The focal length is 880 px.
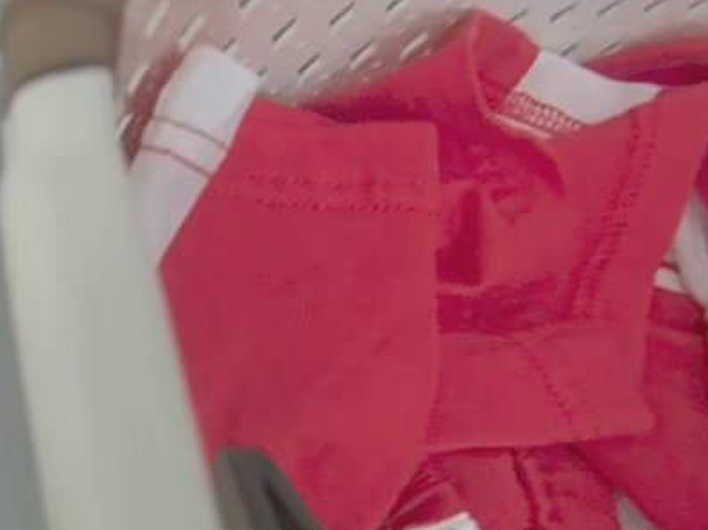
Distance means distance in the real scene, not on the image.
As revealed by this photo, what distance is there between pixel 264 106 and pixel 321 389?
0.169ft

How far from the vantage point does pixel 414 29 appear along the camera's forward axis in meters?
0.202

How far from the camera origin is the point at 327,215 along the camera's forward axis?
0.550ft

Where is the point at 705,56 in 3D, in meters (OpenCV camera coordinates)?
(0.074, -0.045, 0.237)

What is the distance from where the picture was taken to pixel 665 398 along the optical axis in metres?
0.215

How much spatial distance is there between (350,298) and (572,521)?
0.232 ft

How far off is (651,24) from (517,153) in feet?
0.168

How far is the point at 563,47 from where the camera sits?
0.735ft

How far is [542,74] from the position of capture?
20.5 cm

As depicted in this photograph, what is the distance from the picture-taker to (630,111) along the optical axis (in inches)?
8.37

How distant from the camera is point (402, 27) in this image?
0.200 meters

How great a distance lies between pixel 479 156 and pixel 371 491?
7.6 centimetres

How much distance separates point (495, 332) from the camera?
19.2cm

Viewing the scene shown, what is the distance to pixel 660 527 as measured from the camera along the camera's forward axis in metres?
0.204

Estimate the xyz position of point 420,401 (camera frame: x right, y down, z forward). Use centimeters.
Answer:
(1.2, 2.5, 16.9)

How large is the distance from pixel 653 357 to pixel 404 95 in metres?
0.082

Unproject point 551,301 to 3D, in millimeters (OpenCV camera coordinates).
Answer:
(38, 8, 199)
